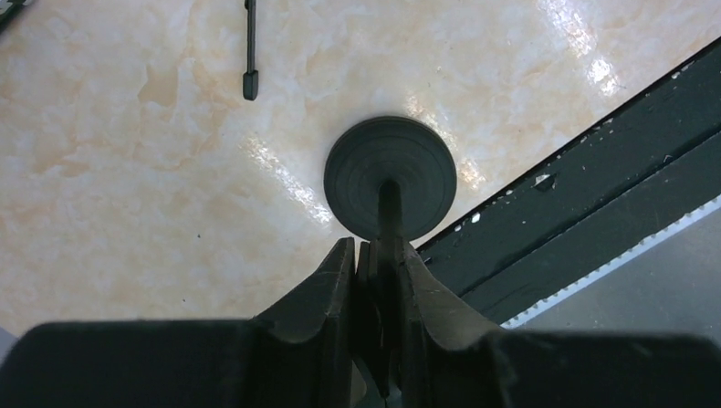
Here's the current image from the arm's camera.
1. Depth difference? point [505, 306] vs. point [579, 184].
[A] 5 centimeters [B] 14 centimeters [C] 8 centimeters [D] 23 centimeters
A
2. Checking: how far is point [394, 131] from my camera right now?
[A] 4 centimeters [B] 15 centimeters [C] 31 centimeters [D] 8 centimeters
C
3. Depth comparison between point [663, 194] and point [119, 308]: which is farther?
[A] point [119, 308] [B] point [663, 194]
A
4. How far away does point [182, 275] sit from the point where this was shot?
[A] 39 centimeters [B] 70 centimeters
A
